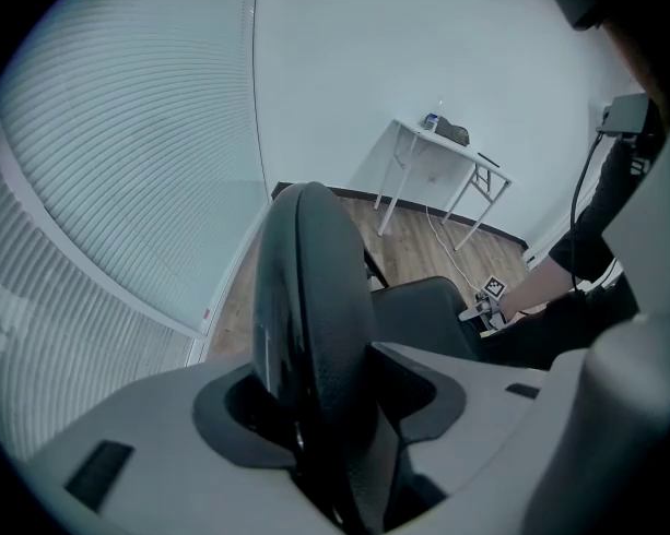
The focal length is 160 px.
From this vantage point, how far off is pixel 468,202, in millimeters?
1388 mm

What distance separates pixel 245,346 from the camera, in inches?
27.0 in

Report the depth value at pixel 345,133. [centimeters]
105.2 cm

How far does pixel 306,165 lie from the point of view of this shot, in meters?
1.270 m

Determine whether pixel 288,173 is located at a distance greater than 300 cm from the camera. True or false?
false

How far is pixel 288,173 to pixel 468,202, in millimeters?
1826 mm

